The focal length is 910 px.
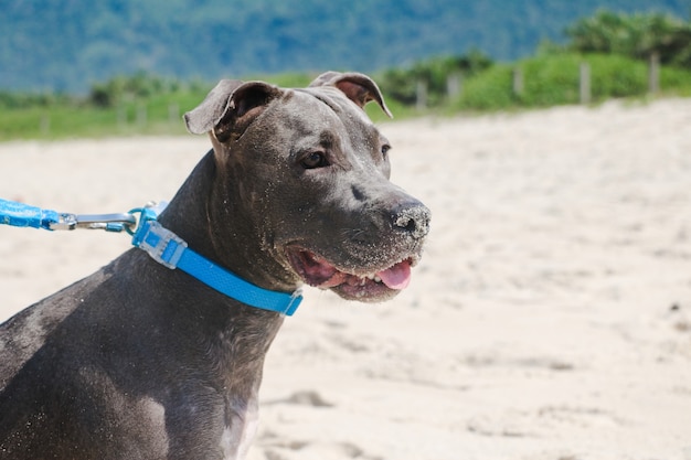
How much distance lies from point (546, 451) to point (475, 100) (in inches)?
875

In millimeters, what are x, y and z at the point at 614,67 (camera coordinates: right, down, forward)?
(7446, -4495, 25344)

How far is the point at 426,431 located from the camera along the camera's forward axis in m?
4.29

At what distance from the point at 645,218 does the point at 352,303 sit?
2955mm

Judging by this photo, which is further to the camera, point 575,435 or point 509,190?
point 509,190

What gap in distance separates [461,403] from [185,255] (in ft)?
6.82

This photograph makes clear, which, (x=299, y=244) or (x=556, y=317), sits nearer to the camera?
(x=299, y=244)

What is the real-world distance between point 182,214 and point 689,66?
25893 millimetres

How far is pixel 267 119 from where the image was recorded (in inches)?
124

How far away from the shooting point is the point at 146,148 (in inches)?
883

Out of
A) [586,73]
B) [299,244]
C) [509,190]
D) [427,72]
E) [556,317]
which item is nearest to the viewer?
[299,244]

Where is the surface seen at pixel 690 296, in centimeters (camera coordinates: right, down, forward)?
(220, 42, 584)

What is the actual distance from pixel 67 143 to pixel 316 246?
26.9 meters

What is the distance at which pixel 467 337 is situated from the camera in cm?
561

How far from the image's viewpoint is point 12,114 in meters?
50.0

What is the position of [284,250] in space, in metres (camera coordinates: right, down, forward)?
(-0.20, 0.07, 3.06)

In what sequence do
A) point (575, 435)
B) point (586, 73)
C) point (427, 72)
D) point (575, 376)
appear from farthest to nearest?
point (427, 72)
point (586, 73)
point (575, 376)
point (575, 435)

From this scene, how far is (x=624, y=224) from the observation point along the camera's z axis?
26.0 feet

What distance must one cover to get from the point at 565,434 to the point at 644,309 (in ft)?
6.12

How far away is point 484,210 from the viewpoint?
9.23 metres

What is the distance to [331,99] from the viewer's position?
327 cm

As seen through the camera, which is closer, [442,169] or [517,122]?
[442,169]

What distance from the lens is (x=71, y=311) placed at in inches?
122
